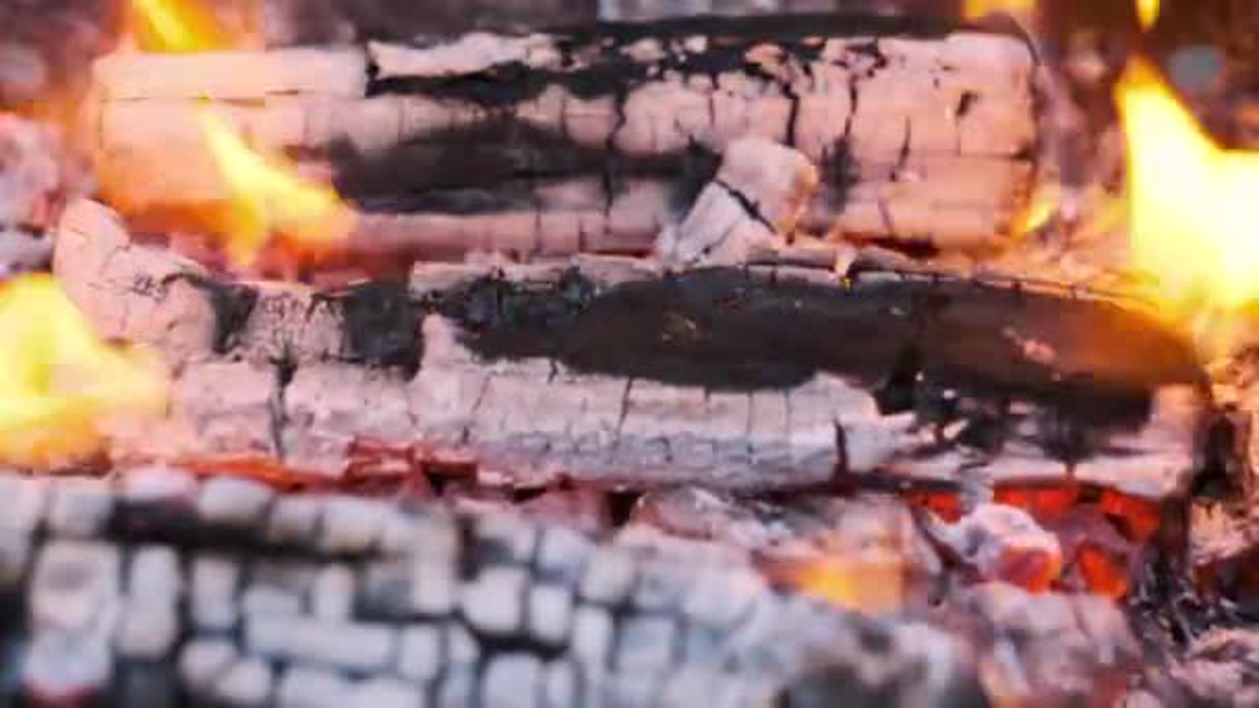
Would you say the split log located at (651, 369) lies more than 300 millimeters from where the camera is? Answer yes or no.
Yes.
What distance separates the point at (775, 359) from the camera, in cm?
70.6 centimeters.
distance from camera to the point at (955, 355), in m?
0.707 meters.
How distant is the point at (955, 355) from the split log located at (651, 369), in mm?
86 millimeters.
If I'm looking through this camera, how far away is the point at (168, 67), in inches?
31.5 inches.
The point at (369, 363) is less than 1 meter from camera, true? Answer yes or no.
Yes.
